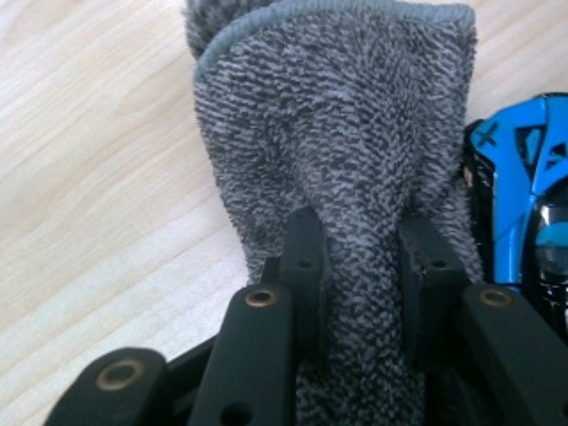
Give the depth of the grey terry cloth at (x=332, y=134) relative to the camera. roughly 0.081 m
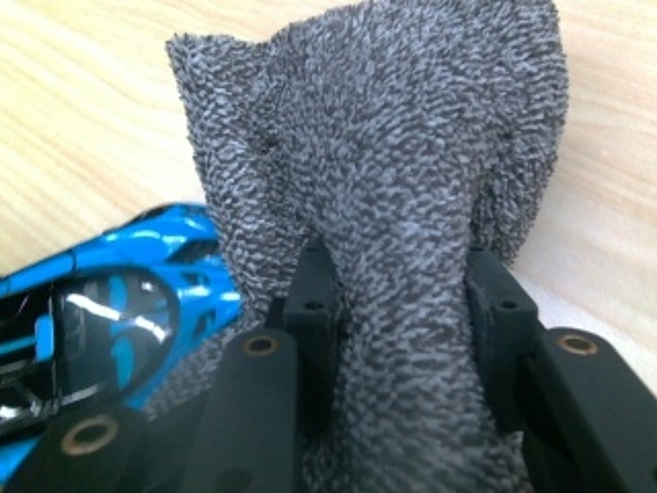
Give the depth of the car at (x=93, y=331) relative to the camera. roughly 0.129 m
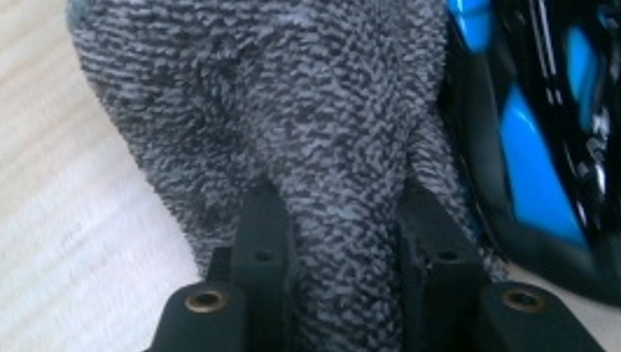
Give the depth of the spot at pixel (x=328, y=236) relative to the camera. roughly 0.083 m
